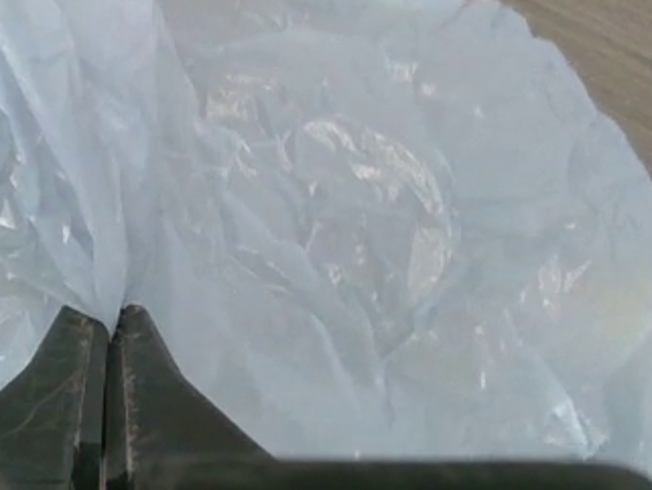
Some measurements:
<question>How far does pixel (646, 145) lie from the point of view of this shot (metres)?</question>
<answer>0.48</answer>
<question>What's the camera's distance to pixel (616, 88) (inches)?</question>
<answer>19</answer>
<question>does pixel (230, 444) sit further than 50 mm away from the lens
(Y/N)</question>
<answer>Y</answer>
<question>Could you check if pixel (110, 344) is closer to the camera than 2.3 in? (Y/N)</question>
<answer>N</answer>
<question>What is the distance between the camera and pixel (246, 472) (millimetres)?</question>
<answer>35</answer>
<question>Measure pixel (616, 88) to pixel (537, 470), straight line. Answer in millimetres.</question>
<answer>479</answer>
